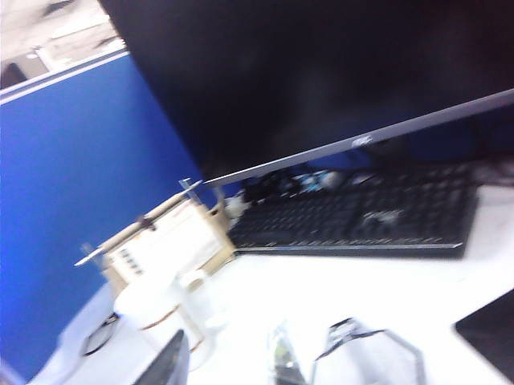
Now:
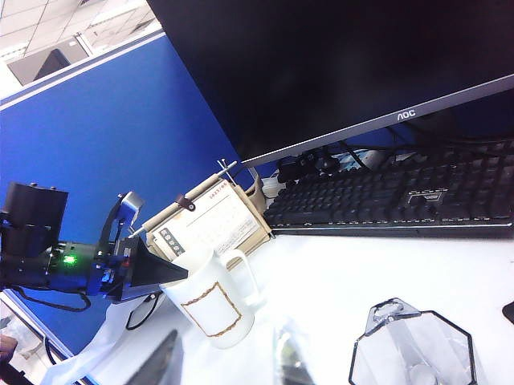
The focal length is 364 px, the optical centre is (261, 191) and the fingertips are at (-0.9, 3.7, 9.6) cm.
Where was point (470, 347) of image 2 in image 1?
[420, 364]
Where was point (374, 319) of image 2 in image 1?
[332, 339]
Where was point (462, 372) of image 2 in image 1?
out of view
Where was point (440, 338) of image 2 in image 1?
[394, 356]
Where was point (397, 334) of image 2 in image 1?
[355, 353]
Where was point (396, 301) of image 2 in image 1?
[352, 321]
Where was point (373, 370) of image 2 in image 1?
out of view
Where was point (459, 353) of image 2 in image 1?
[412, 370]
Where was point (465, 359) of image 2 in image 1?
[417, 376]
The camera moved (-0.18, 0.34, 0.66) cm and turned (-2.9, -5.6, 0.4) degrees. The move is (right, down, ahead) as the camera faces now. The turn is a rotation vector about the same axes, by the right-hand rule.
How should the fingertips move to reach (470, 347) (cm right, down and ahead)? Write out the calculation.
In image 1: (420, 364)
Lens distortion: small
Without the rotation = (420, 364) rotated by (2.9, 5.6, -0.4) degrees = (461, 348)
Shift in x = 461 - 470 = -9 px, too small to triangulate
Estimated depth ≈ 21.9 cm
Right of the camera = (x - centre x) · depth / focal length = (470 - 261) · 21.9 / 364 = 12.6 cm
Down from the camera = (y - centre y) · depth / focal length = (347 - 191) · 21.9 / 364 = 9.4 cm
From the fingertips = (right, down, depth) - fingertips = (12.6, 9.4, 21.9) - (-0.9, 3.7, 9.6) = (13.5, 5.7, 12.3) cm
Between the fingers? no
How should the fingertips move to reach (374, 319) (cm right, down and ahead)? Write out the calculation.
In image 1: (332, 339)
Lens distortion: small
Without the rotation = (332, 339) rotated by (2.9, 5.6, -0.4) degrees = (369, 321)
Shift in x = 369 - 374 = -5 px, too small to triangulate
Estimated depth ≈ 28.7 cm
Right of the camera = (x - centre x) · depth / focal length = (374 - 261) · 28.7 / 364 = 8.9 cm
Down from the camera = (y - centre y) · depth / focal length = (319 - 191) · 28.7 / 364 = 10.1 cm
From the fingertips = (right, down, depth) - fingertips = (8.9, 10.1, 28.7) - (-0.9, 3.7, 9.6) = (9.8, 6.4, 19.1) cm
Between the fingers? no
